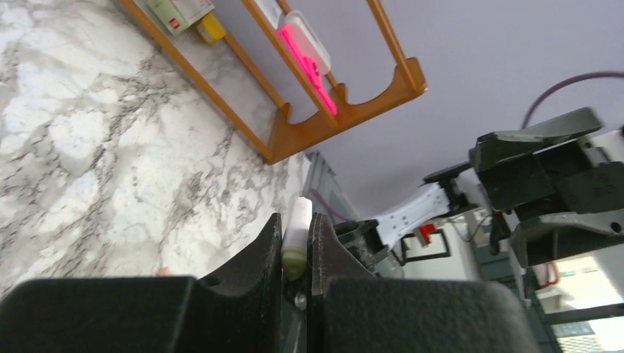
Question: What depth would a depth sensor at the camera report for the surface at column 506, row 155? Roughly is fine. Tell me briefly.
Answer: About 26 cm from the camera.

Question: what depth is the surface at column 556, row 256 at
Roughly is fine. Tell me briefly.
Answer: 24 cm or so.

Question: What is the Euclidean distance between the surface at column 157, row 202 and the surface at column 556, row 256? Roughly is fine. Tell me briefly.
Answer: roughly 39 cm

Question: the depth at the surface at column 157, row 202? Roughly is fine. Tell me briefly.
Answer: Around 37 cm.

